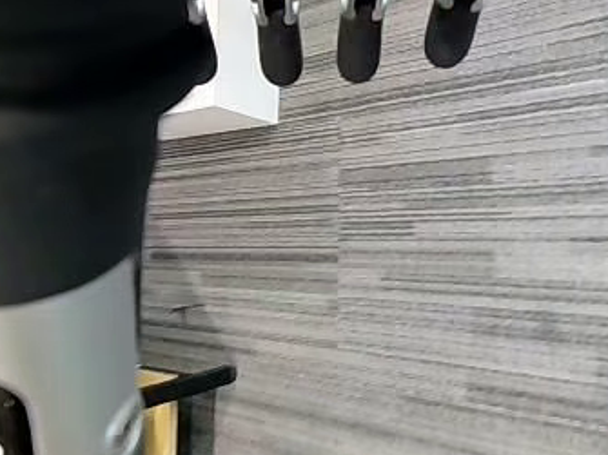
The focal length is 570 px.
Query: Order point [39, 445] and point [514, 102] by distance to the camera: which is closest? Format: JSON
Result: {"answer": "point [39, 445]"}
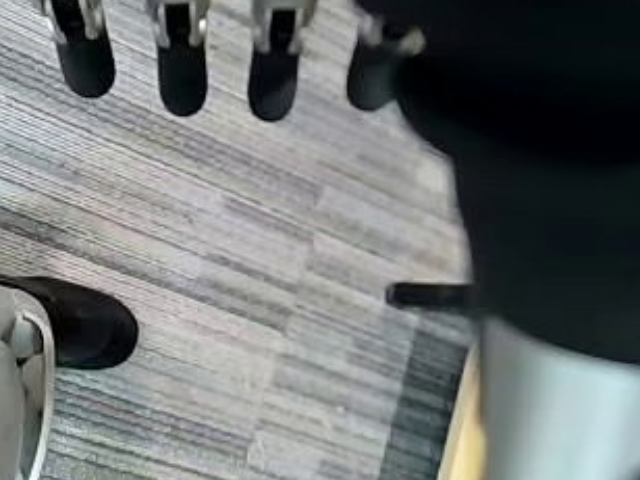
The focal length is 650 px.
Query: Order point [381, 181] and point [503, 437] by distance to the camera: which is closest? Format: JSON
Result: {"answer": "point [503, 437]"}
